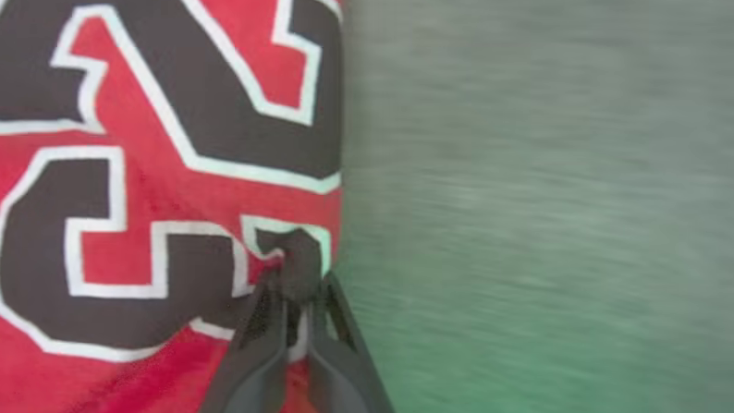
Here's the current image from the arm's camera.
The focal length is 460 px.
What depth does the camera see the point at 529,208 at (m)?
0.109

The point at 613,176 from the point at 490,118, distance (m)?
0.029

Between the point at 529,208 and the point at 556,306, how far is it (m)?
0.022

Estimate the distance between the camera and the point at 556,306. Report lengths in m.
0.106

